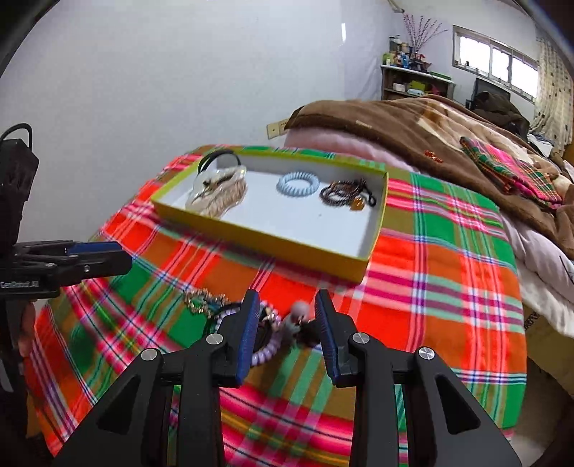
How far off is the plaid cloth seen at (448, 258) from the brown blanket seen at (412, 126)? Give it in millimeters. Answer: Just about 485 mm.
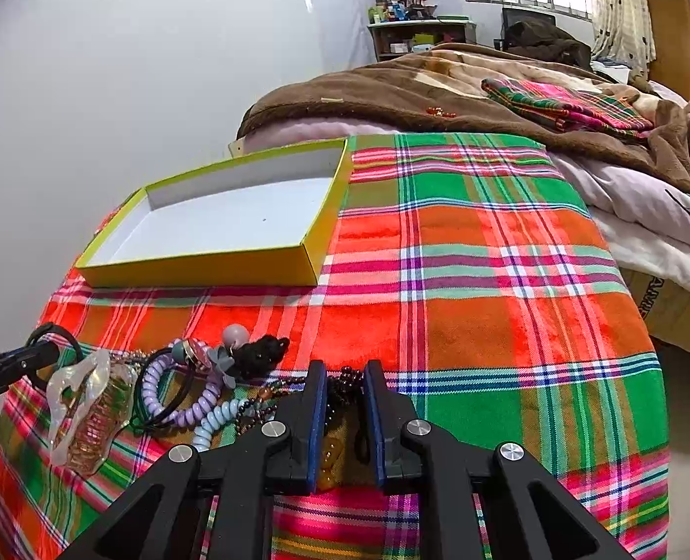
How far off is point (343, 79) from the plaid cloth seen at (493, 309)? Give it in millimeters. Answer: Just about 570 mm.
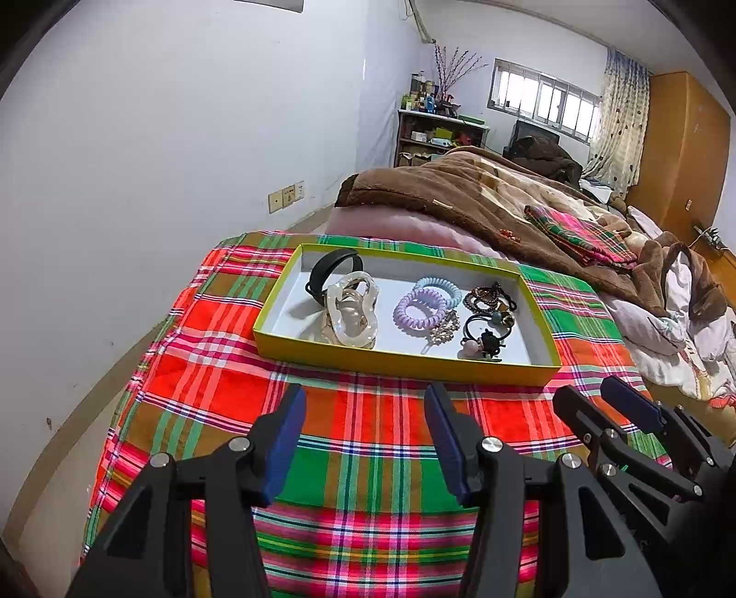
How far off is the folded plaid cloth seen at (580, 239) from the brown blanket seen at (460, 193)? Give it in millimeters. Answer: Just about 344 mm.
